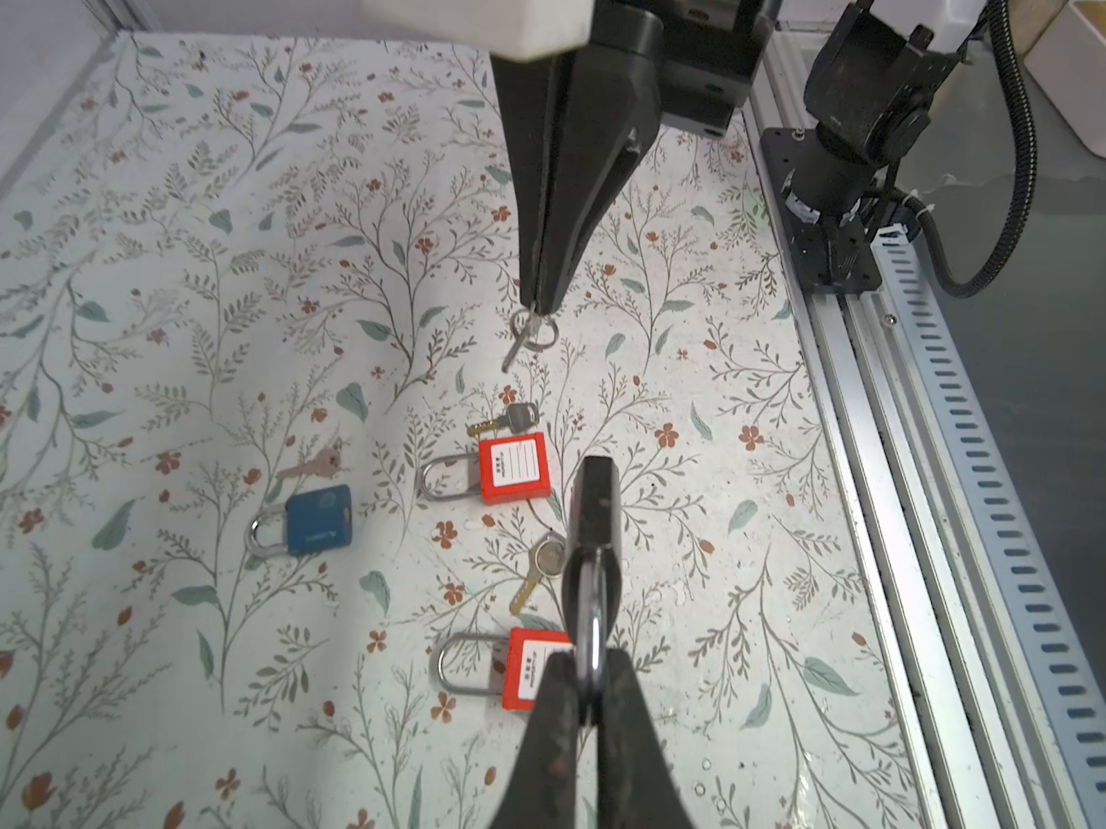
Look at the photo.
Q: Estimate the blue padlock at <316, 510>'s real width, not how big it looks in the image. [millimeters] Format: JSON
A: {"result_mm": 37}
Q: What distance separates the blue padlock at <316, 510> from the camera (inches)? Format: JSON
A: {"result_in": 11.7}
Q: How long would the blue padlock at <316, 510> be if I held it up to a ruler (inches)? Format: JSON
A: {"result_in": 2.8}
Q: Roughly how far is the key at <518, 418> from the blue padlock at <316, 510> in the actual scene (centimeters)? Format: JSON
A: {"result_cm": 14.1}
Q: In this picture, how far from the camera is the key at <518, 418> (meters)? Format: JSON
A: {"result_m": 0.344}
